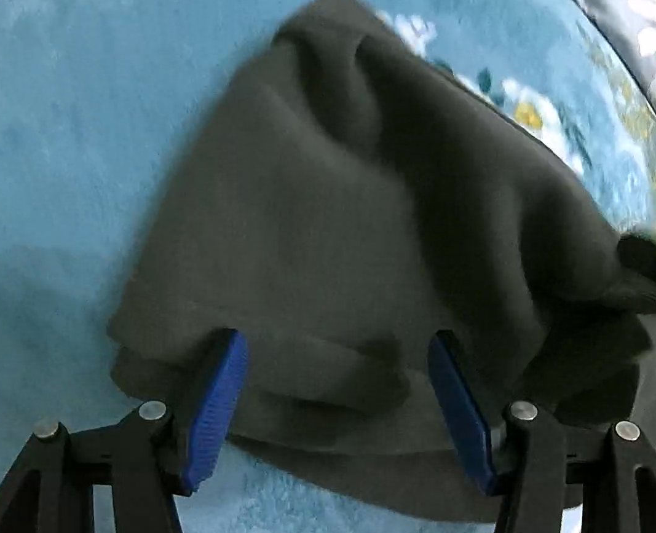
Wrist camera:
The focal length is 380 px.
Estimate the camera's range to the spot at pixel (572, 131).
approx. 28.4 cm
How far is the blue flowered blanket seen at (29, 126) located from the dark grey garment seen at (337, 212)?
approx. 17.0 cm
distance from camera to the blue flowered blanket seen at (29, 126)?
approx. 14.4 cm
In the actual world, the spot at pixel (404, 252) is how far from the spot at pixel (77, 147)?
approx. 16.6 cm
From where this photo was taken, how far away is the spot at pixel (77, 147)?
approx. 15.3 cm
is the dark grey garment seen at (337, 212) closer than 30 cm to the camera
yes
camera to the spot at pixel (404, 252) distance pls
approx. 15.3 cm
